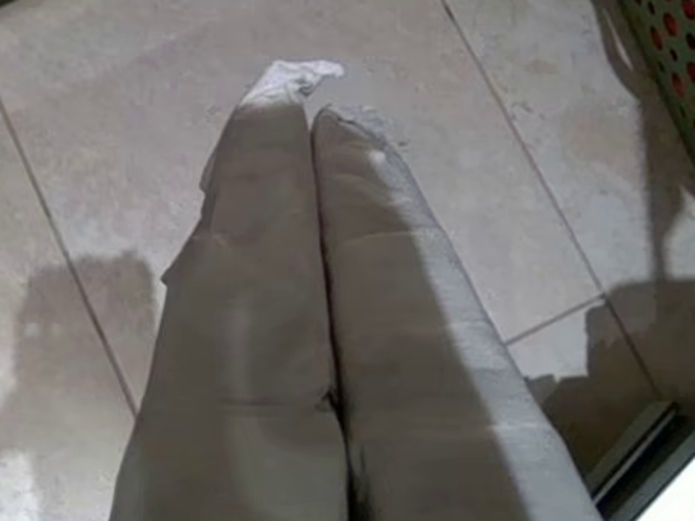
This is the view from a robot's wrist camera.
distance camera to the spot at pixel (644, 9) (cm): 70.8
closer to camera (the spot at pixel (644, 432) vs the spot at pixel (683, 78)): spot at pixel (644, 432)
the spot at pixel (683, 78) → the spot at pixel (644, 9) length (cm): 5.7
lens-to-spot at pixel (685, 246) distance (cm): 74.3
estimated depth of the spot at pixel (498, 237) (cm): 72.6
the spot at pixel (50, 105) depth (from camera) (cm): 69.5
